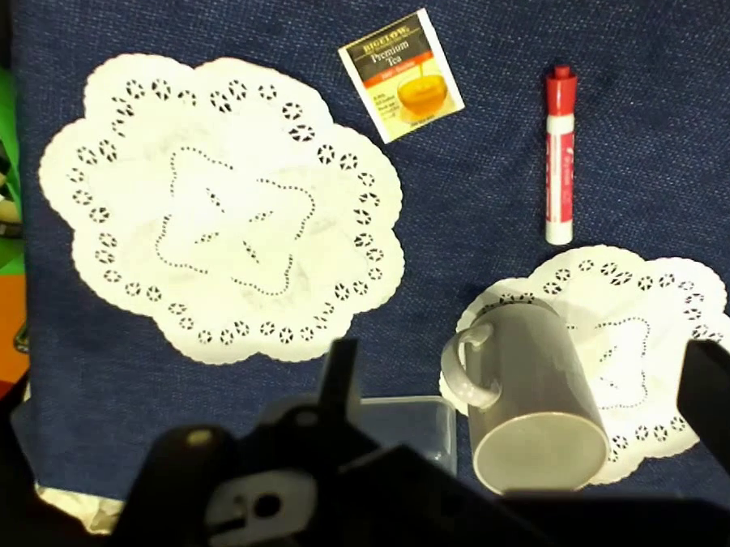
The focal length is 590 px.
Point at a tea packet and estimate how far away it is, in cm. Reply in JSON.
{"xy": [407, 75], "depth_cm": 35.7}
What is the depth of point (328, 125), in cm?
36.8
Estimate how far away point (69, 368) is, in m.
0.50
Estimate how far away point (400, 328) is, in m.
0.47
